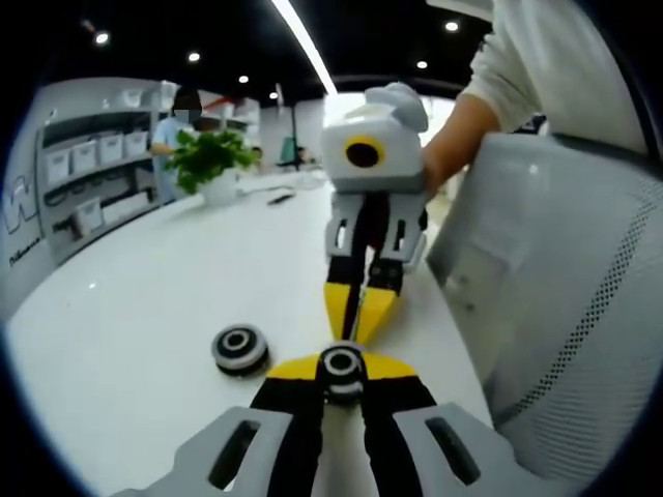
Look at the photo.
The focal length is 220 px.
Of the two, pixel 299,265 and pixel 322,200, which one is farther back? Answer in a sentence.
Pixel 322,200 is the farther one.

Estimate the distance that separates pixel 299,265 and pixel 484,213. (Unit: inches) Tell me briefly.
About 9.2 inches apart.

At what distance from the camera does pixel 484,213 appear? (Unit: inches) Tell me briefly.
Roughly 8.3 inches from the viewpoint.

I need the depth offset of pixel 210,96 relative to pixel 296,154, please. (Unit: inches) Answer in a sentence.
My estimate is 29.5 inches.

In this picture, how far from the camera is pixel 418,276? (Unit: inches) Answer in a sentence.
Its depth is about 9.2 inches.

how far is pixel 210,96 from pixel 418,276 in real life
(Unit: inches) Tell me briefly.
approx 174.0 inches

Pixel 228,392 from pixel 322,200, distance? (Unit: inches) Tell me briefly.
21.7 inches

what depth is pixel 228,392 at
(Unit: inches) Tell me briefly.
Roughly 4.4 inches from the viewpoint.

